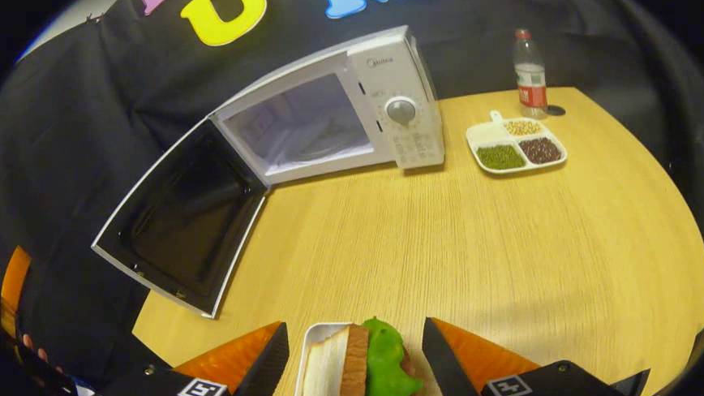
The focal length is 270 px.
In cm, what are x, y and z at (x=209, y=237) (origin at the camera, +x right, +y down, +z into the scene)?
(-24.3, 7.2, 39.1)

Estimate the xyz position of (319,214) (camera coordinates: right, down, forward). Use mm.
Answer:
(-56, 33, 454)

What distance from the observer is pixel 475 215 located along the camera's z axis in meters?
0.327

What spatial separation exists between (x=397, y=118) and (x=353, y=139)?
0.571 feet

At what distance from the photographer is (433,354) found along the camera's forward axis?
11.4 centimetres

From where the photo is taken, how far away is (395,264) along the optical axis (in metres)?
0.319

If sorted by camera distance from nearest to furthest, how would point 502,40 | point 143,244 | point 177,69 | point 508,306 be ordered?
point 508,306 < point 143,244 < point 502,40 < point 177,69

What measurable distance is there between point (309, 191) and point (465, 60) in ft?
1.832

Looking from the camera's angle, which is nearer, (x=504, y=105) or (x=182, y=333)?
(x=182, y=333)

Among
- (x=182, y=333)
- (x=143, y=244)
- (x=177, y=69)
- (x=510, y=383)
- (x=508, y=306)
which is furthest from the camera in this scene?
(x=177, y=69)

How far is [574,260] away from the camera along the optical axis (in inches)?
8.31

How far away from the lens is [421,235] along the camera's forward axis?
1.110 feet

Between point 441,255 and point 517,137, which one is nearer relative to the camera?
point 441,255

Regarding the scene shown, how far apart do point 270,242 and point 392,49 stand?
0.404 metres

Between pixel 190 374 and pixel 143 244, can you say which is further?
pixel 143 244

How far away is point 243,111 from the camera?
47.6 centimetres

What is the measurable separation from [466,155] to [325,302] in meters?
0.365

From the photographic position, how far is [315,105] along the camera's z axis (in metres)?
0.493

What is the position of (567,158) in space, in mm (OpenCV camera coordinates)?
(365, -86, 328)

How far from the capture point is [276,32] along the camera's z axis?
0.572 metres

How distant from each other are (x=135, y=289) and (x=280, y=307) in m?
0.989

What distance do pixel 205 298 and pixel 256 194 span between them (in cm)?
27.4

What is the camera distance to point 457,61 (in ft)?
1.852
